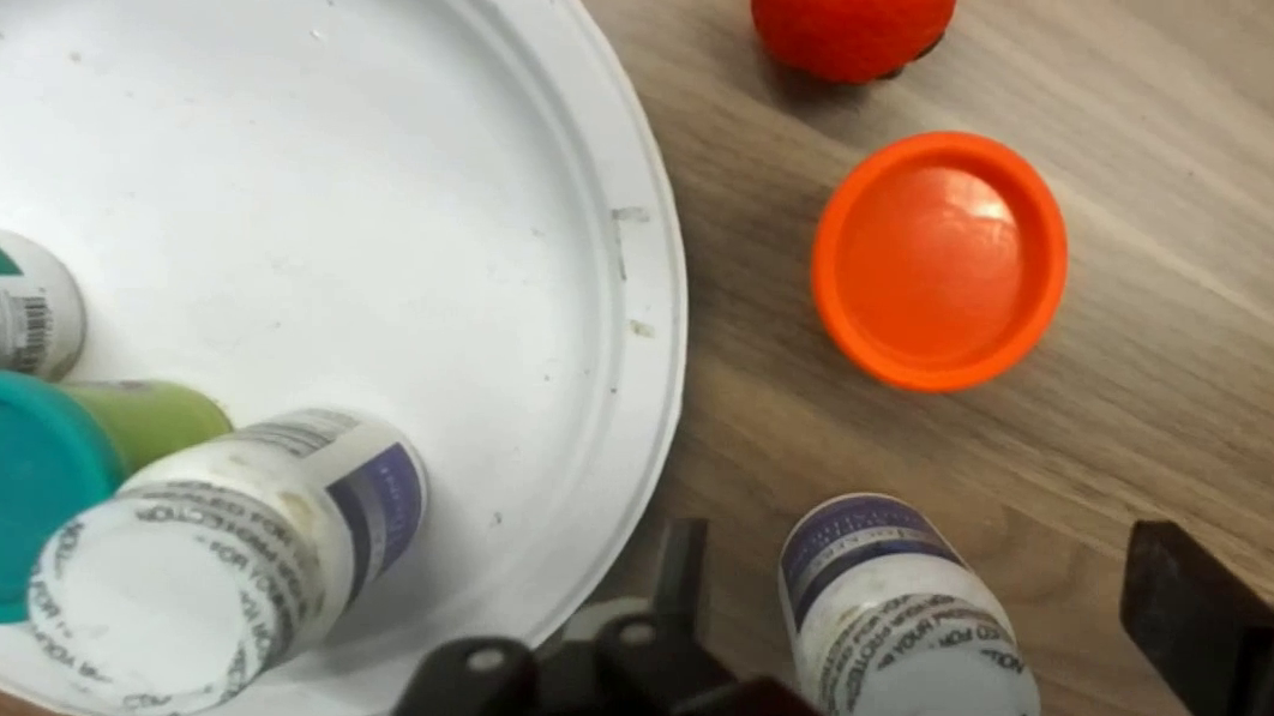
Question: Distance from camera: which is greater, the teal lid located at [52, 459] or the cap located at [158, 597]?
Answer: That's the teal lid.

